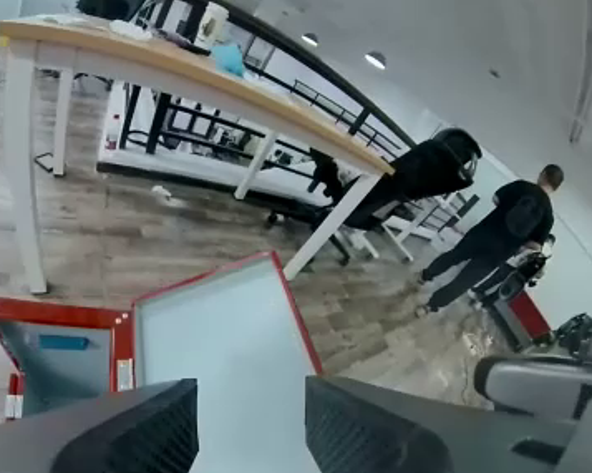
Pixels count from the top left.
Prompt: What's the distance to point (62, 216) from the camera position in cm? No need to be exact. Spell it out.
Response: Seventy-seven centimetres.

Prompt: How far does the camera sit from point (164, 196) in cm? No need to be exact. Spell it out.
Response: One hundred twenty-six centimetres.

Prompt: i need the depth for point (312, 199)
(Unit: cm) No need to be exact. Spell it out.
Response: Two hundred eighteen centimetres.

